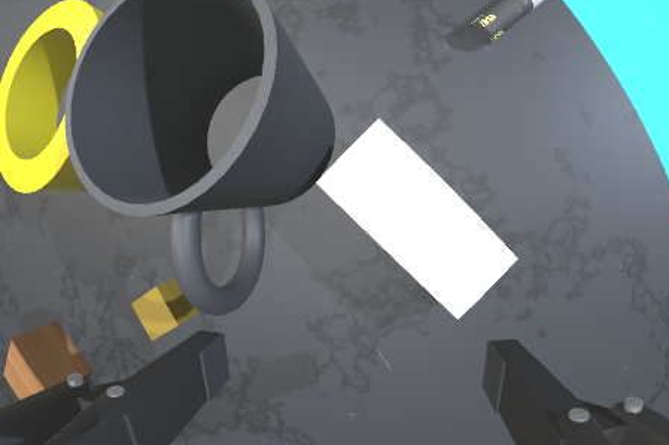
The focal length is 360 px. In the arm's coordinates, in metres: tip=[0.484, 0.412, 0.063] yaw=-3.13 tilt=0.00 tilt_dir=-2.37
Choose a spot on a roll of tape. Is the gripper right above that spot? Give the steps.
Roll of tape: at (42, 98)
Where the gripper would land: (363, 306)
Gap right in the picture ≈ -0.219 m
Gap up in the picture ≈ 0.125 m
Picture right, in the arm's axes = (cos(yaw), sin(yaw)) = (cos(-3.13), sin(-3.13)) = (-1.000, -0.012)
Picture up, in the arm's axes = (-sin(yaw), cos(yaw)) = (0.012, -1.000)
Move = gap right × picture right + gap up × picture up = -0.219 × (-1.000, -0.012) + 0.125 × (0.012, -1.000) = (0.221, -0.122) m
Goal = tip + move = (0.484, 0.412) + (0.221, -0.122) = (0.705, 0.290) m
Length of the move = √(0.221² + (-0.122)²) = 0.252 m
Lined up (within 0.02 m)? 0.252 ≥ 0.02, so no
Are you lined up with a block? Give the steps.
Block: at (417, 219)
Where the gripper would land: (363, 306)
Gap right in the picture ≈ 0.024 m
Gap up in the picture ≈ 0.046 m
Picture right, in the arm's axes = (cos(yaw), sin(yaw)) = (cos(-3.13), sin(-3.13)) = (-1.000, -0.012)
Picture up, in the arm's axes = (-sin(yaw), cos(yaw)) = (0.012, -1.000)
Move = gap right × picture right + gap up × picture up = 0.024 × (-1.000, -0.012) + 0.046 × (0.012, -1.000) = (-0.023, -0.046) m
Goal = tip + move = (0.484, 0.412) + (-0.023, -0.046) = (0.461, 0.366) m
Length of the move = √((-0.023)² + (-0.046)²) = 0.051 m
Lined up (within 0.02 m)? 0.051 ≥ 0.02, so no
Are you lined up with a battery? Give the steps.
Battery: at (508, 11)
Where the gripper would land: (363, 306)
Gap right in the picture ≈ 0.071 m
Gap up in the picture ≈ 0.150 m
Picture right, in the arm's axes = (cos(yaw), sin(yaw)) = (cos(-3.13), sin(-3.13)) = (-1.000, -0.012)
Picture up, in the arm's axes = (-sin(yaw), cos(yaw)) = (0.012, -1.000)
Move = gap right × picture right + gap up × picture up = 0.071 × (-1.000, -0.012) + 0.150 × (0.012, -1.000) = (-0.069, -0.151) m
Goal = tip + move = (0.484, 0.412) + (-0.069, -0.151) = (0.415, 0.261) m
Length of the move = √((-0.069)² + (-0.151)²) = 0.166 m
Lined up (within 0.02 m)? 0.166 ≥ 0.02, so no
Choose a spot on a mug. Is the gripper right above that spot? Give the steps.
Mug: at (189, 109)
Where the gripper would land: (363, 306)
Gap right in the picture ≈ -0.080 m
Gap up in the picture ≈ 0.095 m
Picture right, in the arm's axes = (cos(yaw), sin(yaw)) = (cos(-3.13), sin(-3.13)) = (-1.000, -0.012)
Picture up, in the arm's axes = (-sin(yaw), cos(yaw)) = (0.012, -1.000)
Move = gap right × picture right + gap up × picture up = -0.080 × (-1.000, -0.012) + 0.095 × (0.012, -1.000) = (0.081, -0.094) m
Goal = tip + move = (0.484, 0.412) + (0.081, -0.094) = (0.565, 0.318) m
Length of the move = √(0.081² + (-0.094)²) = 0.124 m
Lined up (within 0.02 m)? 0.124 ≥ 0.02, so no
